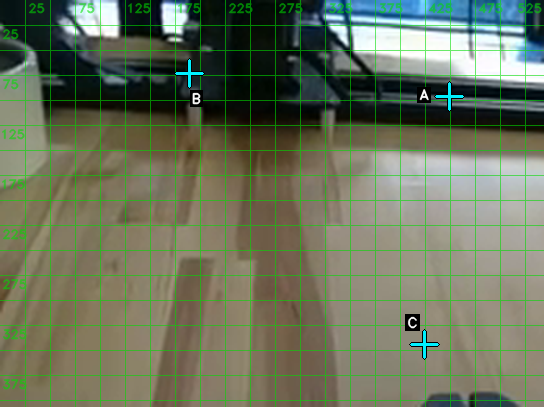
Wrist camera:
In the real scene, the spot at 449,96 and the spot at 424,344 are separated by 14 inches, point to point.
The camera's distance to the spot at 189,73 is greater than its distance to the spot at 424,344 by 11 inches.
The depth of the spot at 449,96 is 30 inches.
